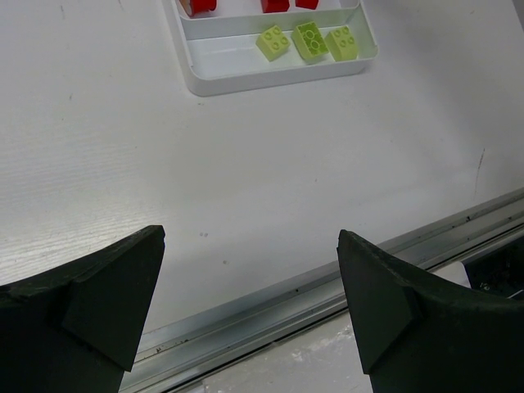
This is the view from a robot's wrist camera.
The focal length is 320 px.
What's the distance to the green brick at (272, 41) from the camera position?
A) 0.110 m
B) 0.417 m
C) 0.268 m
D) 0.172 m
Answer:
B) 0.417 m
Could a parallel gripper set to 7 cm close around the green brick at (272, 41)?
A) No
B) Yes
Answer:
B) Yes
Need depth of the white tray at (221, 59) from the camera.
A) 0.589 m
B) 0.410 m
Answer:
B) 0.410 m
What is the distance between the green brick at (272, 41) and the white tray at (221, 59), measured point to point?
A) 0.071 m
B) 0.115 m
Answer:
A) 0.071 m
